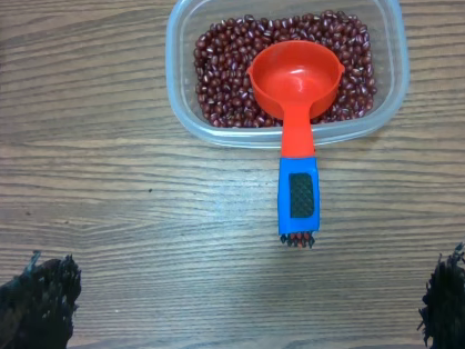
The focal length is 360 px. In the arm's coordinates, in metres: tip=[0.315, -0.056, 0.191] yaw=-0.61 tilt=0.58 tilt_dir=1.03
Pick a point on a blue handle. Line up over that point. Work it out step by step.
Blue handle: pixel (297, 197)
Where the gripper would land: (267, 227)
Error right in the picture ~ 0.018 m
Error up in the picture ~ 0.023 m
Picture right, in the arm's axes = (cos(yaw), sin(yaw)) = (cos(-0.61), sin(-0.61)) = (0.820, -0.573)
Picture up, in the arm's axes = (-sin(yaw), cos(yaw)) = (0.573, 0.820)
Move = error right * picture right + error up * picture up = 0.018 * (0.820, -0.573) + 0.023 * (0.573, 0.820) = (0.028, 0.009) m
Target = tip + move = (0.315, -0.056) + (0.028, 0.009) = (0.343, -0.047) m
Distance to move = sqrt(0.028**2 + 0.009**2) = 0.029 m
Lined up to begin with (within 0.02 m)? 0.029 >= 0.02, so no
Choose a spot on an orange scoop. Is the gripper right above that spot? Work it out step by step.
Orange scoop: pixel (295, 70)
Where the gripper would land: (267, 227)
Error right in the picture ~ 0.022 m
Error up in the picture ~ 0.123 m
Picture right, in the arm's axes = (cos(yaw), sin(yaw)) = (cos(-0.61), sin(-0.61)) = (0.820, -0.573)
Picture up, in the arm's axes = (-sin(yaw), cos(yaw)) = (0.573, 0.820)
Move = error right * picture right + error up * picture up = 0.022 * (0.820, -0.573) + 0.123 * (0.573, 0.820) = (0.089, 0.088) m
Target = tip + move = (0.315, -0.056) + (0.089, 0.088) = (0.404, 0.032) m
Distance to move = sqrt(0.089**2 + 0.088**2) = 0.125 m
Lined up (within 0.02 m)? 0.125 >= 0.02, so no
